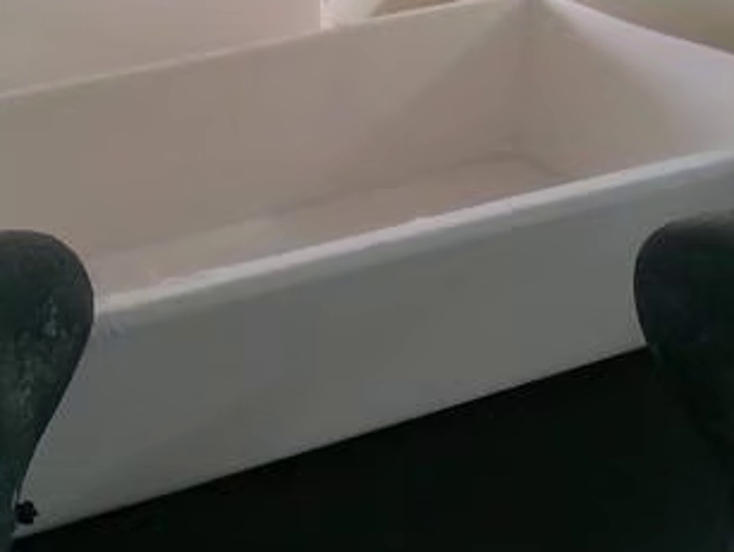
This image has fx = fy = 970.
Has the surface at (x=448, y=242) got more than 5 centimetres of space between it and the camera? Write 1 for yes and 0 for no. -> 1
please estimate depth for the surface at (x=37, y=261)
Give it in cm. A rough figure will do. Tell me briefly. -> Around 9 centimetres.
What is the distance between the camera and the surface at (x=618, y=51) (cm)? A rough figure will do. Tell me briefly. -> Around 16 centimetres.
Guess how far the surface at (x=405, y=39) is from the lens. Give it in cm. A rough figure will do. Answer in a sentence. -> The surface at (x=405, y=39) sits about 16 centimetres away.
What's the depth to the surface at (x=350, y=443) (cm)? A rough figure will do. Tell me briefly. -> Roughly 14 centimetres from the viewpoint.
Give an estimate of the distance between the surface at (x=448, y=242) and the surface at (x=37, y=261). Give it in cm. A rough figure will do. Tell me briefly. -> Looks like 4 centimetres.
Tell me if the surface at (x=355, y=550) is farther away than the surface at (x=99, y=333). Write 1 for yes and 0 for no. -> 1
